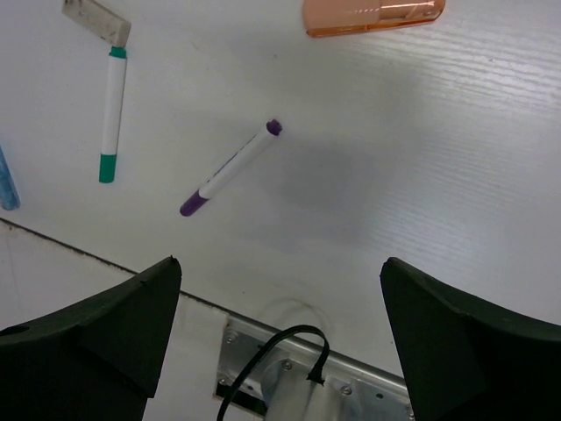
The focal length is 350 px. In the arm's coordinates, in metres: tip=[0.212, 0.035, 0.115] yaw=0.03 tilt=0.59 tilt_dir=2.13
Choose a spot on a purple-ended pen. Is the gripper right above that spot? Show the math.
Purple-ended pen: at (272, 131)
Where the gripper would land: (336, 186)
Gap right in the picture ≈ -0.049 m
Gap up in the picture ≈ 0.040 m
Picture right, in the arm's axes = (cos(yaw), sin(yaw)) = (cos(0.03), sin(0.03)) = (1.000, 0.030)
Picture up, in the arm's axes = (-sin(yaw), cos(yaw)) = (-0.030, 1.000)
Move = gap right × picture right + gap up × picture up = -0.049 × (1.000, 0.030) + 0.040 × (-0.030, 1.000) = (-0.050, 0.039) m
Goal = tip + move = (0.212, 0.035) + (-0.050, 0.039) = (0.162, 0.074) m
Length of the move = √((-0.050)² + 0.039²) = 0.063 m
Lined up (within 0.02 m)? 0.063 ≥ 0.02, so no
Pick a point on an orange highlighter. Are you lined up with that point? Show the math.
Orange highlighter: at (328, 17)
Where the gripper would land: (336, 186)
Gap right in the picture ≈ -0.007 m
Gap up in the picture ≈ 0.113 m
Picture right, in the arm's axes = (cos(yaw), sin(yaw)) = (cos(0.03), sin(0.03)) = (1.000, 0.030)
Picture up, in the arm's axes = (-sin(yaw), cos(yaw)) = (-0.030, 1.000)
Move = gap right × picture right + gap up × picture up = -0.007 × (1.000, 0.030) + 0.113 × (-0.030, 1.000) = (-0.010, 0.113) m
Goal = tip + move = (0.212, 0.035) + (-0.010, 0.113) = (0.202, 0.148) m
Length of the move = √((-0.010)² + 0.113²) = 0.113 m
Lined up (within 0.02 m)? 0.113 ≥ 0.02, so no
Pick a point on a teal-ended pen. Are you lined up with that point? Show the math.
Teal-ended pen: at (117, 56)
Where the gripper would land: (336, 186)
Gap right in the picture ≈ -0.180 m
Gap up in the picture ≈ 0.097 m
Picture right, in the arm's axes = (cos(yaw), sin(yaw)) = (cos(0.03), sin(0.03)) = (1.000, 0.030)
Picture up, in the arm's axes = (-sin(yaw), cos(yaw)) = (-0.030, 1.000)
Move = gap right × picture right + gap up × picture up = -0.180 × (1.000, 0.030) + 0.097 × (-0.030, 1.000) = (-0.183, 0.092) m
Goal = tip + move = (0.212, 0.035) + (-0.183, 0.092) = (0.029, 0.127) m
Length of the move = √((-0.183)² + 0.092²) = 0.205 m
Lined up (within 0.02 m)? 0.205 ≥ 0.02, so no
